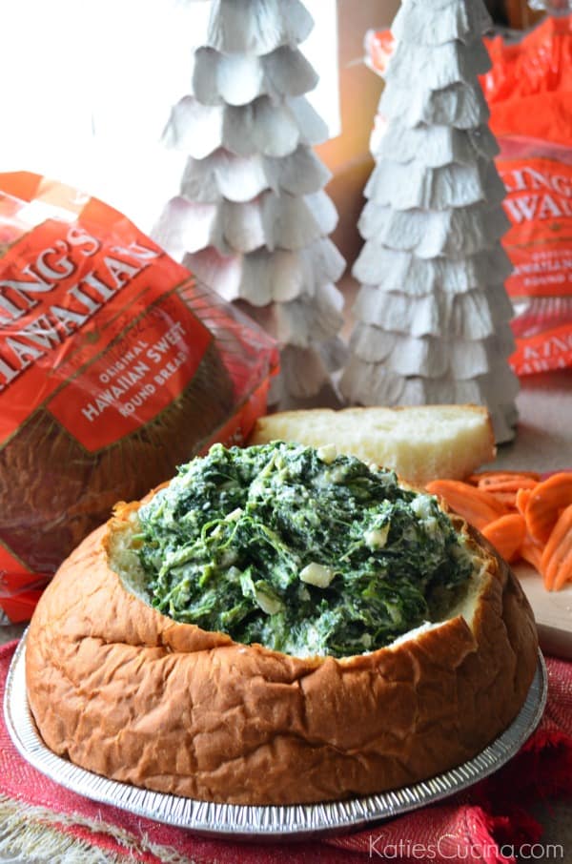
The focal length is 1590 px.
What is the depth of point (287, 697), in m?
0.646
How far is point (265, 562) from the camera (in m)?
0.698
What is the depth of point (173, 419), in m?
0.922
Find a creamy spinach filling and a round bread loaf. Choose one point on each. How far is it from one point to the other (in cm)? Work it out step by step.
Creamy spinach filling: at (299, 550), depth ≈ 69.9 cm
Round bread loaf: at (266, 693), depth ≈ 64.7 cm
Gap in the image plane ≈ 5.6 cm
Depth gap = 69.9 - 64.7 = 5.2 cm
Straight-line distance = sqrt(gap in the image plane^2 + depth gap^2) = sqrt(5.6^2 + 5.2^2) = 7.6 cm
